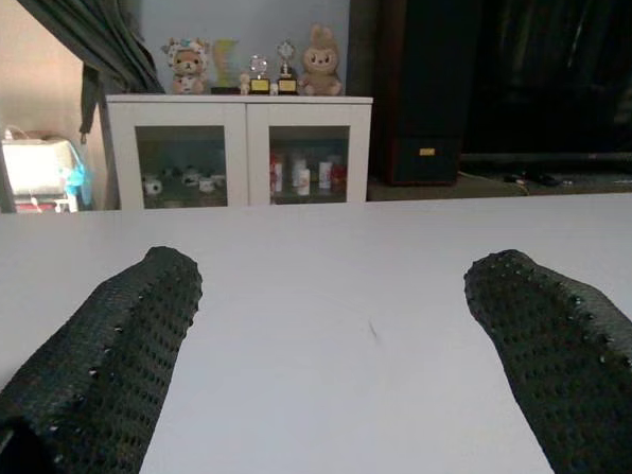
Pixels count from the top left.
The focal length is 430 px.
depth of the surface at [59, 16]
Tell me briefly.
1.155 m, roughly.
Can you tell me whether the surface at [121, 130] or the surface at [356, 310] is closer to the camera? Tell me briefly.
Going with the surface at [356, 310].
I'd like to know the distance between the surface at [59, 16] and the surface at [586, 455]. Tell me briefly.
Straight line: 1.472 m.
Of the surface at [250, 107] and the surface at [586, 455], which is a longer way from the camera? Answer in a sentence.
I'd go with the surface at [250, 107].
